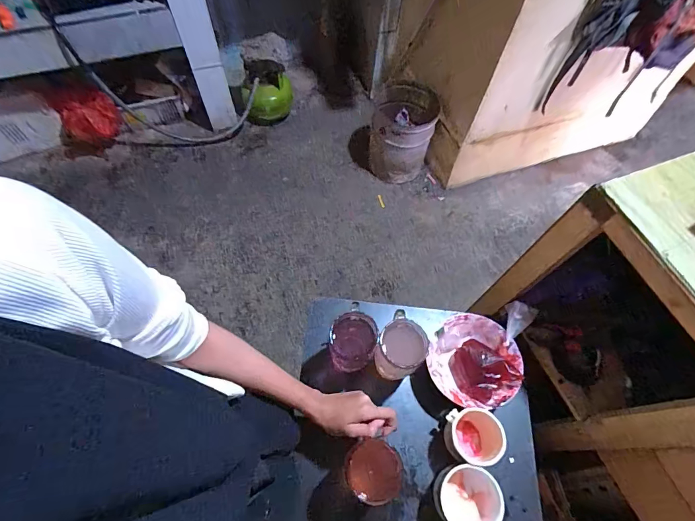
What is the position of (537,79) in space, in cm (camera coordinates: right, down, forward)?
(72.6, -69.1, 142.0)

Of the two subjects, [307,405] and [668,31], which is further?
[668,31]

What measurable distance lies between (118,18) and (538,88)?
151.3 centimetres

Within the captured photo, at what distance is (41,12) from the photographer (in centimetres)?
122.5

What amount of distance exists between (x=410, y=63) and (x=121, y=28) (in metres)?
1.215

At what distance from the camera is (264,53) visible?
1547mm

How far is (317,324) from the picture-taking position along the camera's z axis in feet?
4.676

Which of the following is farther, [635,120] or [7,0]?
[635,120]

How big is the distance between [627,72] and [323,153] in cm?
127.8

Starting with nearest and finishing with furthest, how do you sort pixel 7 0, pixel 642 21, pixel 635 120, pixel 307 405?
pixel 307 405
pixel 7 0
pixel 642 21
pixel 635 120

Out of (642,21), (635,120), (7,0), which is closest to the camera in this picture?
(7,0)

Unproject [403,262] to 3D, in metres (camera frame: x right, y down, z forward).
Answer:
(0.237, 0.006, 1.572)

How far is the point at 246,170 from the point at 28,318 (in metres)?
1.656

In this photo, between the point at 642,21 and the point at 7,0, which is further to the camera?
the point at 642,21

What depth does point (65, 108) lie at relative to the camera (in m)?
1.446

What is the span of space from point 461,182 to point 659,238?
1430 mm

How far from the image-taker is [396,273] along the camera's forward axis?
1532mm

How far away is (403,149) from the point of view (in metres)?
1.581

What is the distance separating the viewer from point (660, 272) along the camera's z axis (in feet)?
1.487

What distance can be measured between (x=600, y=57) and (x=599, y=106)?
302mm

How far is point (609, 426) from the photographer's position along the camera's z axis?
0.602 metres

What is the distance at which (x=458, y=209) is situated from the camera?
168.0 centimetres

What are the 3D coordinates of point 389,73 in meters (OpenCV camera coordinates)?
(0.219, -0.990, 1.964)
